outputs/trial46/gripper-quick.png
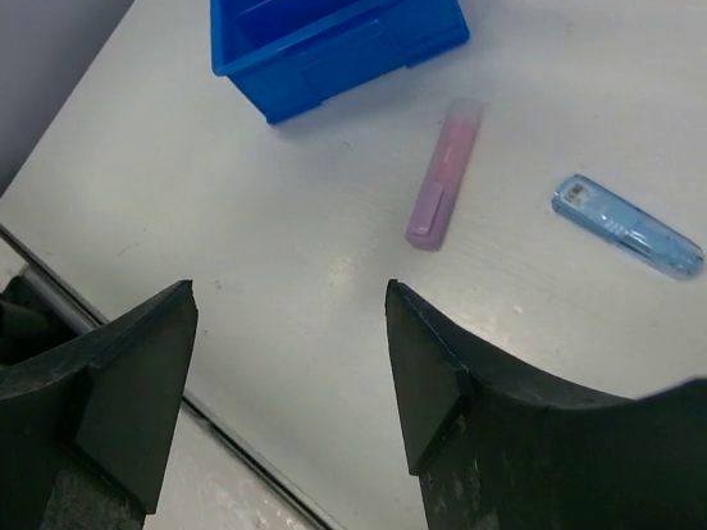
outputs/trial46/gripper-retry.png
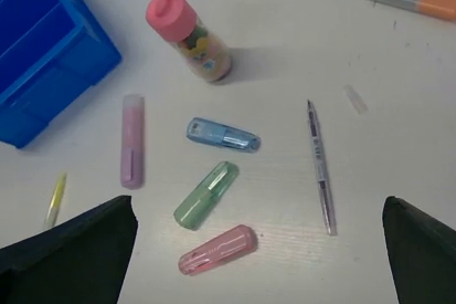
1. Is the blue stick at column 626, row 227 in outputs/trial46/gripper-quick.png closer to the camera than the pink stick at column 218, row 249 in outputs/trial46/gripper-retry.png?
yep
